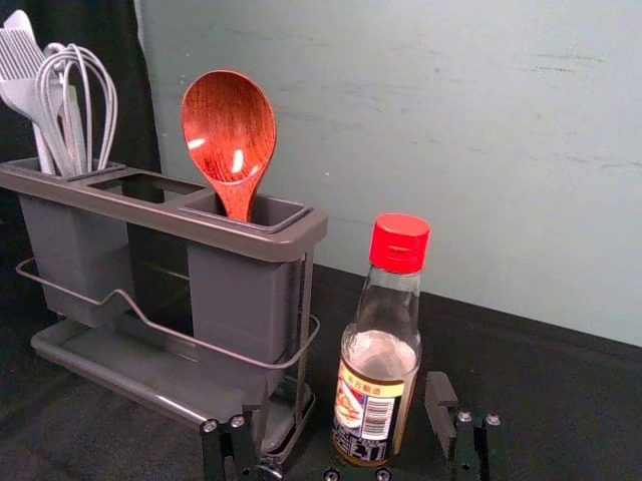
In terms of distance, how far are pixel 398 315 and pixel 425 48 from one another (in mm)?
572

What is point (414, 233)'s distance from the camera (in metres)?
0.196

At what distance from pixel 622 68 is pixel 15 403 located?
0.802m

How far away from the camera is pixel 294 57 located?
730mm

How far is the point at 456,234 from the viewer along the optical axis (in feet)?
2.410

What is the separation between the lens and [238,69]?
77.9cm

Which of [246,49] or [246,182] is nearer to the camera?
[246,182]

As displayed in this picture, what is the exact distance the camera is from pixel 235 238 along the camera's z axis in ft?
0.666

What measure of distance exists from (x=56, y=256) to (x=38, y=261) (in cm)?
2.6

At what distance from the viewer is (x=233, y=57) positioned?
77.4 cm

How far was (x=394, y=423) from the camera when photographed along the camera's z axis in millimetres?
238

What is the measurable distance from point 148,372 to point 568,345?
39.8cm

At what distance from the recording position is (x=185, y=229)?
21.5 centimetres

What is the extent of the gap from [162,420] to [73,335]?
12.6 centimetres

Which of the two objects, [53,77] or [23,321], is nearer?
[53,77]

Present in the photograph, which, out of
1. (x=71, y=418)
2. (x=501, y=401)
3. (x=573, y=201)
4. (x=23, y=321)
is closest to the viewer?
(x=71, y=418)

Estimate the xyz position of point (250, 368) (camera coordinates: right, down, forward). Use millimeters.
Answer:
(-44, 81, 250)

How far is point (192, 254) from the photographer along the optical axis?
0.232 metres

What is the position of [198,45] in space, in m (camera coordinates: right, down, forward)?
(-0.247, -0.397, 0.793)

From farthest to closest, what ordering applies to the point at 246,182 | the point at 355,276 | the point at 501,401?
1. the point at 355,276
2. the point at 501,401
3. the point at 246,182

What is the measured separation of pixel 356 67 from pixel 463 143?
9.07 inches

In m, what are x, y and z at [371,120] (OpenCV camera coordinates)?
(0.093, -0.220, 0.718)

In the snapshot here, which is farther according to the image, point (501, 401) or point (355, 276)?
point (355, 276)
